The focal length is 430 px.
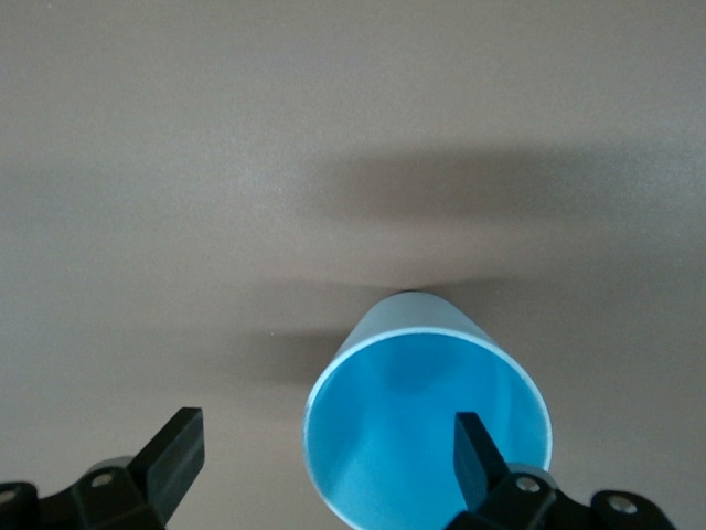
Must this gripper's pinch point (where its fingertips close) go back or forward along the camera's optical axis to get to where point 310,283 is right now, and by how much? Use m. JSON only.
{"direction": "forward", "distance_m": 0.044}

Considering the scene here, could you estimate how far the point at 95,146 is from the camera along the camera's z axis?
204 millimetres

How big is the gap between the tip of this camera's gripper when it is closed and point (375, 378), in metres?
0.054

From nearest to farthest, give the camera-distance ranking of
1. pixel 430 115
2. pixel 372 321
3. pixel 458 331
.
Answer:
pixel 458 331 < pixel 372 321 < pixel 430 115

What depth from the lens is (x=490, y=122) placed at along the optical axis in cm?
18.7

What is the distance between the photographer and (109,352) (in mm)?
226

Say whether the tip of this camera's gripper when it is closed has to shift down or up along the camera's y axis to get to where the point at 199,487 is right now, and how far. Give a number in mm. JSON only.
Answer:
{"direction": "down", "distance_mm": 60}

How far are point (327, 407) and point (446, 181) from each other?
0.362ft

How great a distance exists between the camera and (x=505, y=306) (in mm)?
202

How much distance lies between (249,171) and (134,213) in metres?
0.063

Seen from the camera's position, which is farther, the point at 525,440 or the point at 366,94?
the point at 366,94

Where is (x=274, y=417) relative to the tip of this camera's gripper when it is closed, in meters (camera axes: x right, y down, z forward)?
(-0.033, 0.016, 0.061)

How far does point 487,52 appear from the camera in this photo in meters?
0.181

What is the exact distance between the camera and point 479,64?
18.3 centimetres

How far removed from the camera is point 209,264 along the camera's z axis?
211 mm

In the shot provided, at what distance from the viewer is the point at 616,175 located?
0.186 meters

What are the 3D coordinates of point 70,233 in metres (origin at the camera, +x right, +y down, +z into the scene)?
(-0.145, -0.018, 0.214)

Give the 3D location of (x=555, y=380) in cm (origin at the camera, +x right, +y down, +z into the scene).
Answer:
(9.7, 5.4, 20.7)

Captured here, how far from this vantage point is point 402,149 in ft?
0.631

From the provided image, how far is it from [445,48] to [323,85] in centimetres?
5.5

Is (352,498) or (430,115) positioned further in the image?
(430,115)

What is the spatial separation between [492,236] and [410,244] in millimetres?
37

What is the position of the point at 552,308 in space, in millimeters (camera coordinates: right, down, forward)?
(92, 18, 201)

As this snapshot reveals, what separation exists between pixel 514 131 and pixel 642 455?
171 millimetres

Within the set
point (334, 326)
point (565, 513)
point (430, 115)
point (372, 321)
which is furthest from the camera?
point (334, 326)

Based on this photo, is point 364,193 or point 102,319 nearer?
point 364,193

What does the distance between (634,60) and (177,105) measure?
0.201 metres
